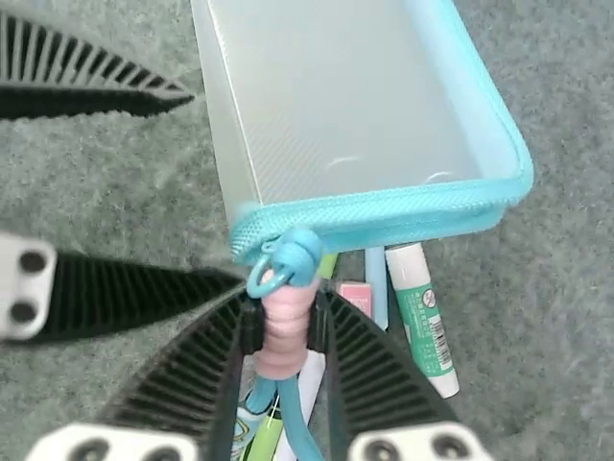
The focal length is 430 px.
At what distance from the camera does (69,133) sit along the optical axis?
0.222m

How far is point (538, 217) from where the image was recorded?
9.99 inches

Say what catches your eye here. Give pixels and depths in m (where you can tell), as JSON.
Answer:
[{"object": "stationery", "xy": [422, 307], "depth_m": 0.224}, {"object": "pouch", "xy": [336, 107]}]

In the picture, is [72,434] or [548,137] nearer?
[72,434]

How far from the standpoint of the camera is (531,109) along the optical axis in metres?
0.258

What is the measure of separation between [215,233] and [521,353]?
18.4 cm

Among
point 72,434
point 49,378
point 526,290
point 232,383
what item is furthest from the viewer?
point 526,290

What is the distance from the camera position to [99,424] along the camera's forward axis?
0.077 meters

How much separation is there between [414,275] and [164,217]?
0.440 feet

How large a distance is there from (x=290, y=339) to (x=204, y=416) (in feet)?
0.155

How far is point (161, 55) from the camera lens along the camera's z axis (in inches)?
9.12

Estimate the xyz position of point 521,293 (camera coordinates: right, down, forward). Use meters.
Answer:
(0.118, 0.036, 0.250)

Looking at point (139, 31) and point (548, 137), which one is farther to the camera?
point (548, 137)

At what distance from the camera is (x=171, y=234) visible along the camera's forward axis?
22.6 cm

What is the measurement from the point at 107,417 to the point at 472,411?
0.701 feet

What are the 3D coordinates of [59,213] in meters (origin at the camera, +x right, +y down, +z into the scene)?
(-0.130, -0.009, 0.220)

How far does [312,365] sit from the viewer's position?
227 millimetres

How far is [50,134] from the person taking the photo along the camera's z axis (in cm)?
22.1
